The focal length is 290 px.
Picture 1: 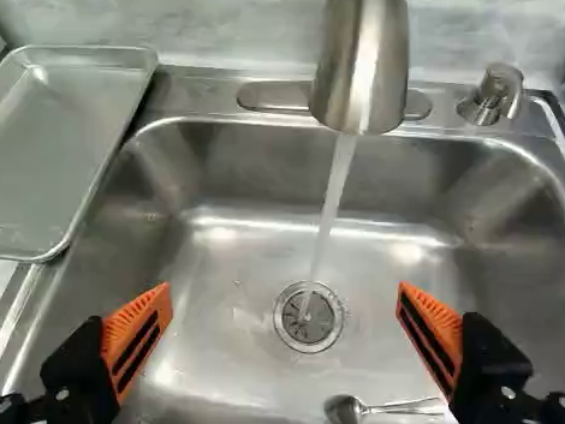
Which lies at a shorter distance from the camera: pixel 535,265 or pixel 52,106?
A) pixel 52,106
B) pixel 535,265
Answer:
B) pixel 535,265
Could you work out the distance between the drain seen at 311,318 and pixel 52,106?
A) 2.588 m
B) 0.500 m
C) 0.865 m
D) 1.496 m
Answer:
B) 0.500 m
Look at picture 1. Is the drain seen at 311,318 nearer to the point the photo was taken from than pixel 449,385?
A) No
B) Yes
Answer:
A) No
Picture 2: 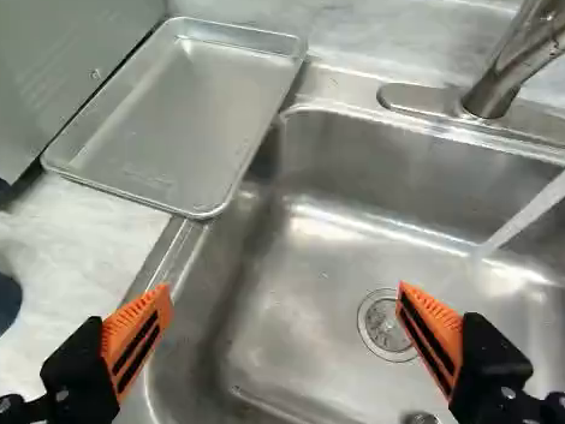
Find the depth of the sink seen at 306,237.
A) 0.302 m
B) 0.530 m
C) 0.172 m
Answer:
B) 0.530 m
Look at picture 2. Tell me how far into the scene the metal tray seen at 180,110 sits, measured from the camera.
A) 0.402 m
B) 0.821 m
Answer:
A) 0.402 m
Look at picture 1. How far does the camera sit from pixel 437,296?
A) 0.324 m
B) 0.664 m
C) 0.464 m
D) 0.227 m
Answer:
C) 0.464 m
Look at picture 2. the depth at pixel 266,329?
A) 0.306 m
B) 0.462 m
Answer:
B) 0.462 m
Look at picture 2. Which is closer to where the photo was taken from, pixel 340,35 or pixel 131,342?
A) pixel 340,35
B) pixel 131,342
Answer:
B) pixel 131,342
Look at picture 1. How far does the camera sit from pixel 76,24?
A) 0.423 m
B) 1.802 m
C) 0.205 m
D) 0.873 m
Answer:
A) 0.423 m
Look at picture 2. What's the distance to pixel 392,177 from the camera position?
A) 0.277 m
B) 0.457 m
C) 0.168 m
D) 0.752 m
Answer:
B) 0.457 m
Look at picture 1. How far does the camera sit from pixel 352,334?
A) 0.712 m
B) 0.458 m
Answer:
B) 0.458 m
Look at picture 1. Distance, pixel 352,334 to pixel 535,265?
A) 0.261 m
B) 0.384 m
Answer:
A) 0.261 m
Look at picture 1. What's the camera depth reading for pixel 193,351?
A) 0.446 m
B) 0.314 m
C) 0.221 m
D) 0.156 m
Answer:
A) 0.446 m
